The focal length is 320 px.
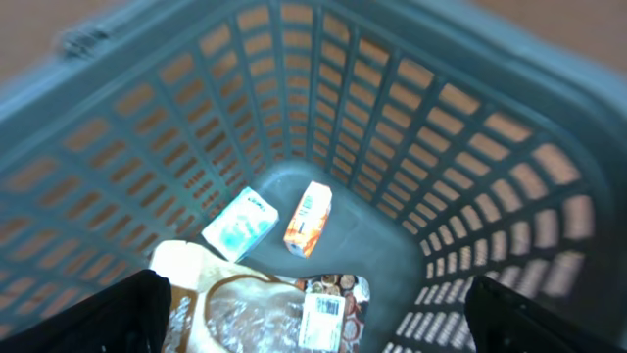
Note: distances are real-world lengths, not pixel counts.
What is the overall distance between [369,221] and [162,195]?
0.231m

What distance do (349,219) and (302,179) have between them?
0.078 m

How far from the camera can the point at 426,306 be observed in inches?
11.70

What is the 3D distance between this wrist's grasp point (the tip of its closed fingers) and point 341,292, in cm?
24.0

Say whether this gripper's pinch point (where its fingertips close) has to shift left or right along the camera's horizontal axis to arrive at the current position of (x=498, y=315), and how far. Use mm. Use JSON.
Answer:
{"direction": "right", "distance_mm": 48}

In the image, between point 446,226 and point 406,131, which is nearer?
point 406,131

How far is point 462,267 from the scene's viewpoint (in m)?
0.277

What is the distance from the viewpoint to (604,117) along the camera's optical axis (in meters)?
0.161

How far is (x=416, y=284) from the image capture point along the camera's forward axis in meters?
0.348

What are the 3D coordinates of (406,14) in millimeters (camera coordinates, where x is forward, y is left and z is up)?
(199, -57, 103)

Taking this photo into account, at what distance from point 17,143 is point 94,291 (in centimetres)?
16.8

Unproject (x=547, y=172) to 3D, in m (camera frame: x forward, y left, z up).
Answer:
(0.195, -0.144, 0.003)

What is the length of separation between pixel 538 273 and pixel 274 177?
0.972 feet

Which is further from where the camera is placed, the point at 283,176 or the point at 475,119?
the point at 283,176

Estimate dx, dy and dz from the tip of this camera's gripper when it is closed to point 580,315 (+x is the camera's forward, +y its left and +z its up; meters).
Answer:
(0.041, -0.116, -0.026)

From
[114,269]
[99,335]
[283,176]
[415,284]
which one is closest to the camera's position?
[99,335]

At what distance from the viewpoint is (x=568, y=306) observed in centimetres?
14.5

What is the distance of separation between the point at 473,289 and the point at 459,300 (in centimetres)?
17.7

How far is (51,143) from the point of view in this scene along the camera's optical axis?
0.184 meters

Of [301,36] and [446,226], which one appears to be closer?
[301,36]

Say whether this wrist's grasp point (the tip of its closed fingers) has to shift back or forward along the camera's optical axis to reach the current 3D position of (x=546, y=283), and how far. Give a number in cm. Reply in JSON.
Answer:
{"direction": "forward", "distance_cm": 7.5}

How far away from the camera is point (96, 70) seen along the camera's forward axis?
18.1cm

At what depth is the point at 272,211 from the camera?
0.367m

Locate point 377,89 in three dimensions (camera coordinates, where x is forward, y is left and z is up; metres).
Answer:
(0.254, -0.050, 0.070)

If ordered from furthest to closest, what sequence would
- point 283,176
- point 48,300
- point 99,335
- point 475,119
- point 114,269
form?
point 283,176 → point 114,269 → point 48,300 → point 475,119 → point 99,335

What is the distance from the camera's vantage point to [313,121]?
342 mm

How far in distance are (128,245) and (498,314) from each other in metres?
0.297
